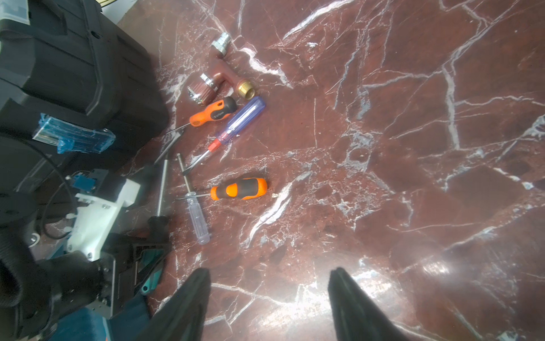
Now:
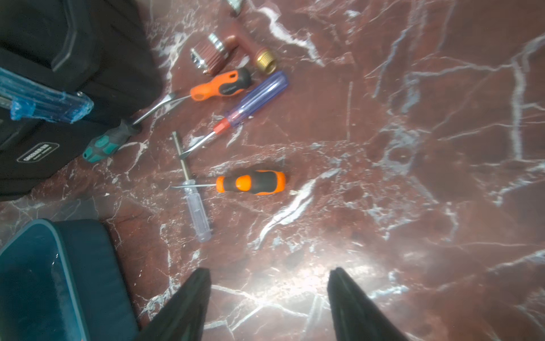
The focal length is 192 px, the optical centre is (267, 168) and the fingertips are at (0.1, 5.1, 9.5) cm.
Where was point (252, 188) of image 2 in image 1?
[238, 194]
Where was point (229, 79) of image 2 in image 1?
[217, 107]
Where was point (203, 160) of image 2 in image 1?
[201, 175]
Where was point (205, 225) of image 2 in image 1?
[204, 230]
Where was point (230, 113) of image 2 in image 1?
[220, 134]
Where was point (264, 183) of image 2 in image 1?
[248, 188]
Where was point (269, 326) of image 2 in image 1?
[261, 318]
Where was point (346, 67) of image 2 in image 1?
[310, 87]
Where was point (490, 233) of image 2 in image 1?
[442, 216]
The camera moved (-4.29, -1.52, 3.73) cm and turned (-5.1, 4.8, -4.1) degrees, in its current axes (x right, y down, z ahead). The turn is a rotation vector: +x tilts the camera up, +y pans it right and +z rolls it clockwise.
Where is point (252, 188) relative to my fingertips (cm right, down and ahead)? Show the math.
In image 1: (238, 194)
Lens distortion: small
With the camera's turn undone = (238, 194) rotated by (5.1, -4.8, 4.1) degrees = (220, 174)
Parallax in x = 220 − 252 = -32 px
Pixels from centre = 220 − 267 = -47 px
Depth = (focal length × move right − pixels from centre × move ahead) ÷ parallax = (192 × (-4.29) − (-47) × 3.73) ÷ (-32) = (-823.68 − (-175.31)) ÷ (-32) = -648.37 ÷ (-32) = 20.3 cm
Right of the camera ≈ -1.7 cm
Down from the camera ≈ 2.0 cm
Offset = (right, down, depth) − fingertips = (-1.7, 2.0, 20.3) − (0.1, 5.1, 9.5) = (-1.8, -3.1, 10.8) cm
Would the fingertips close on that exact spot? no
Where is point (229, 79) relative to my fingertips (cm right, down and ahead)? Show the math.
In image 1: (217, 107)
Lens distortion: small
With the camera's turn undone = (217, 107) rotated by (5.1, -4.8, 4.1) degrees = (203, 81)
Parallax in x = 203 − 229 = -26 px
Pixels from centre = 203 − 267 = -64 px
Depth = (focal length × move right − pixels from centre × move ahead) ÷ parallax = (192 × (-4.29) − (-64) × 3.73) ÷ (-26) = (-823.68 − (-238.72)) ÷ (-26) = -584.96 ÷ (-26) = 22.5 cm
Right of the camera ≈ -4.6 cm
Down from the camera ≈ -9.7 cm
Offset = (right, down, depth) − fingertips = (-4.6, -9.7, 22.5) − (0.1, 5.1, 9.5) = (-4.7, -14.8, 13.0) cm
Would the fingertips close on that exact spot? no
